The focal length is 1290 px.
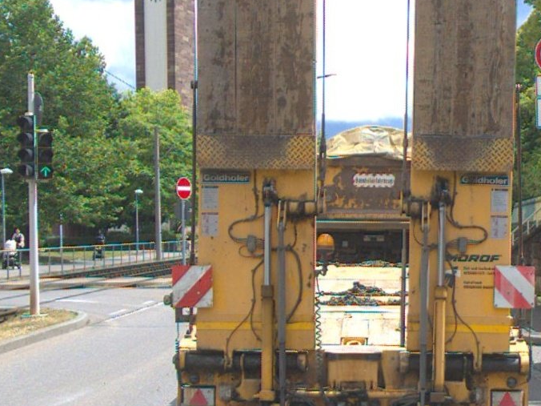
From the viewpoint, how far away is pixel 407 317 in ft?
33.1

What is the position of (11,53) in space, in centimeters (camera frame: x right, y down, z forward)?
(-1372, -758, 7043)

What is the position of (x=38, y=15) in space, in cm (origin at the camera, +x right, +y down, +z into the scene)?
(-1107, -859, 6354)

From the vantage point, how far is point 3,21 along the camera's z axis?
6369 centimetres

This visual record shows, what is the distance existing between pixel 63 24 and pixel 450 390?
56941 mm

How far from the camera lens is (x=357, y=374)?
361 inches

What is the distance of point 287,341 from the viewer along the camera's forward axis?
886 centimetres

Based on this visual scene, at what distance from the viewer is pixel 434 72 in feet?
29.2

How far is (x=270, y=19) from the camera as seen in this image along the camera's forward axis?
8.90 metres

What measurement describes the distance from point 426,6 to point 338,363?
2.48 meters

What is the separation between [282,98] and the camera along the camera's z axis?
350 inches

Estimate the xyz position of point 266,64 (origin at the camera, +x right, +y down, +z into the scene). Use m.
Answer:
(-0.03, -0.90, 8.92)

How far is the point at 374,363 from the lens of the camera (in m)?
9.18

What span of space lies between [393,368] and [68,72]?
188 feet

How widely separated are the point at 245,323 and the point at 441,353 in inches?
55.1

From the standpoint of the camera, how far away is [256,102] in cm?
892
